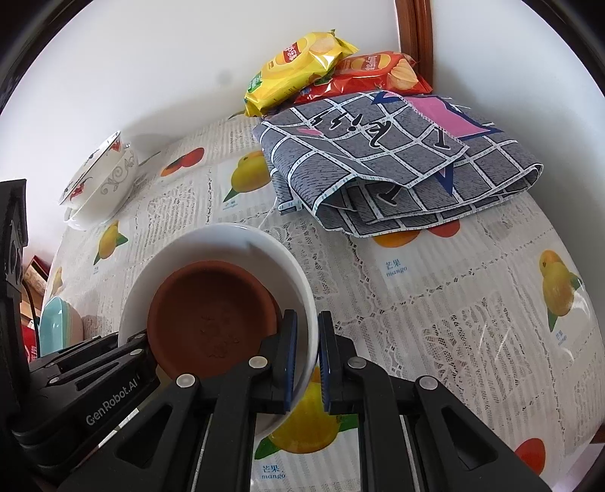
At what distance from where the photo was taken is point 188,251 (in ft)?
0.443

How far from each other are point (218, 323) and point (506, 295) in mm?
207

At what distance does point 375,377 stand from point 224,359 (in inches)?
3.34

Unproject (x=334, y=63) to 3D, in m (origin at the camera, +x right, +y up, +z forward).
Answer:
(0.037, 0.260, 0.229)

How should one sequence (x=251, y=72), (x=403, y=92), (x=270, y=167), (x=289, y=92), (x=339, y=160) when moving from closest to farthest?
1. (x=339, y=160)
2. (x=270, y=167)
3. (x=403, y=92)
4. (x=289, y=92)
5. (x=251, y=72)

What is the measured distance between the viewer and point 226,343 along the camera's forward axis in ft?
0.392

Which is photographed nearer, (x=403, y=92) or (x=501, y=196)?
(x=501, y=196)

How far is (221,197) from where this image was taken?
243 mm

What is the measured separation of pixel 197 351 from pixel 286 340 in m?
0.061

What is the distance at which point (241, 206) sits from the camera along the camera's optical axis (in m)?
0.229

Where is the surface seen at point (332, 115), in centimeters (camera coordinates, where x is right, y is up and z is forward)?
(2.7, 15.1, 21.2)

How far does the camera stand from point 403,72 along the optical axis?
0.219m

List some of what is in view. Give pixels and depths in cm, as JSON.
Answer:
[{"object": "white bowl", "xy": [230, 242], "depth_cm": 13.2}, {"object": "brown bowls", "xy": [212, 318], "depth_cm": 12.4}]

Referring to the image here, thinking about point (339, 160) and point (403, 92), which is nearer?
point (339, 160)

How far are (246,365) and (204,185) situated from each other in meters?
0.251

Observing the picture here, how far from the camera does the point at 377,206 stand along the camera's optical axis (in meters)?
0.164

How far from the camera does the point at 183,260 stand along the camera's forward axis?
0.135 m

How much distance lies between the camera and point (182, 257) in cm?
13.5
